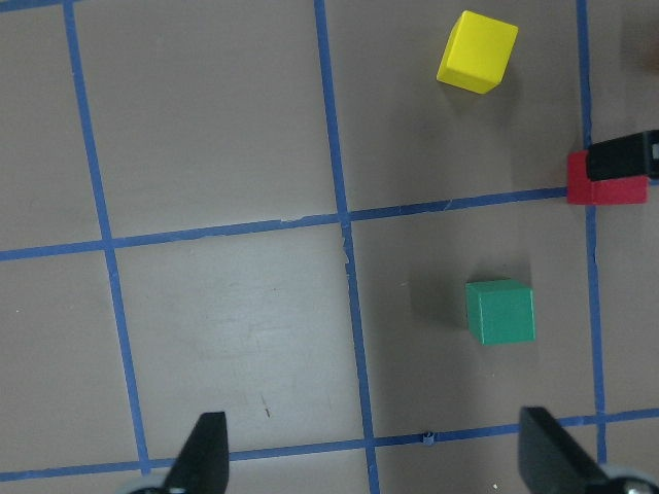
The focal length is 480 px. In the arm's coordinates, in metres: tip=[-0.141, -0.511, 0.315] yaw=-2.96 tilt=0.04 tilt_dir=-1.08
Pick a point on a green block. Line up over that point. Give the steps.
Green block: pixel (499, 306)
Where the gripper would land: (351, 282)
Error right in the picture ≈ 0.131 m
Error up in the picture ≈ -0.016 m
Picture right, in the arm's axes = (cos(yaw), sin(yaw)) = (cos(-2.96), sin(-2.96)) = (-0.984, -0.181)
Picture up, in the arm's axes = (-sin(yaw), cos(yaw)) = (0.181, -0.984)
Move = error right × picture right + error up × picture up = 0.131 × (-0.984, -0.181) + (-0.016) × (0.181, -0.984) = (-0.132, -0.008) m
Goal = tip + move = (-0.141, -0.511) + (-0.132, -0.008) = (-0.273, -0.519) m
Distance to move = √((-0.132)² + (-0.008)²) = 0.132 m
Already lined up (within 0.02 m)? 0.132 ≥ 0.02, so no
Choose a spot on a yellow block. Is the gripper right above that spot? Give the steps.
Yellow block: pixel (479, 46)
Where the gripper would land: (351, 282)
Error right in the picture ≈ 0.110 m
Error up in the picture ≈ 0.207 m
Picture right, in the arm's axes = (cos(yaw), sin(yaw)) = (cos(-2.96), sin(-2.96)) = (-0.984, -0.181)
Picture up, in the arm's axes = (-sin(yaw), cos(yaw)) = (0.181, -0.984)
Move = error right × picture right + error up × picture up = 0.110 × (-0.984, -0.181) + 0.207 × (0.181, -0.984) = (-0.071, -0.224) m
Goal = tip + move = (-0.141, -0.511) + (-0.071, -0.224) = (-0.212, -0.735) m
Distance to move = √((-0.071)² + (-0.224)²) = 0.235 m
Lined up (within 0.02 m)? 0.235 ≥ 0.02, so no
